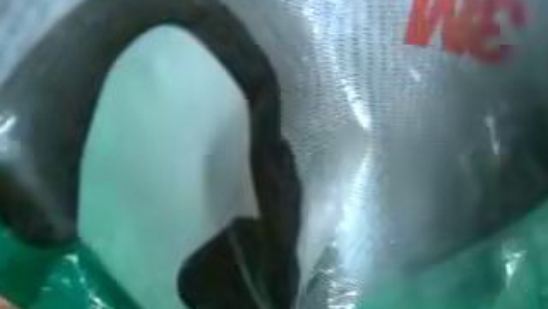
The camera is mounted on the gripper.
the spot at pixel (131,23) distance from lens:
2.8 inches
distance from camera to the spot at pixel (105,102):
2.9 inches
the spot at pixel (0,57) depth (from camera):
2.9 inches
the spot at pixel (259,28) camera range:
2.9 inches
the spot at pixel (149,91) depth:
2.9 inches
